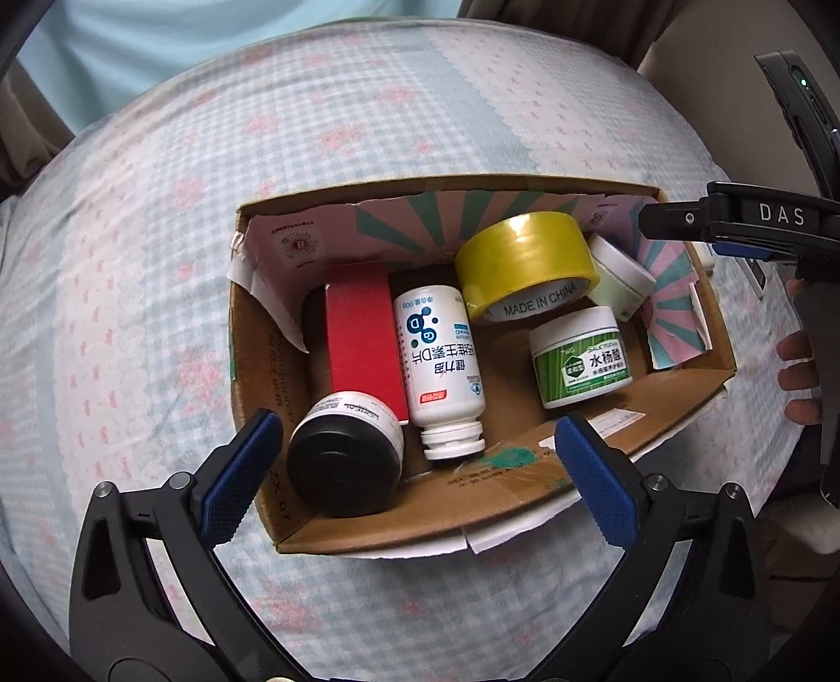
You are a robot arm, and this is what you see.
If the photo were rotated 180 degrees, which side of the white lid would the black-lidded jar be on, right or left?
right

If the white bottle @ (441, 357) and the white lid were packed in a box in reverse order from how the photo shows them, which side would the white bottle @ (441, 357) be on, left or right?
right

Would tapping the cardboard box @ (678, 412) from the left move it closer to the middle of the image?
no

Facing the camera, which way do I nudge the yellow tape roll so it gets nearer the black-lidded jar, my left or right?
right

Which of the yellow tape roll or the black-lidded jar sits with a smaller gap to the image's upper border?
the yellow tape roll

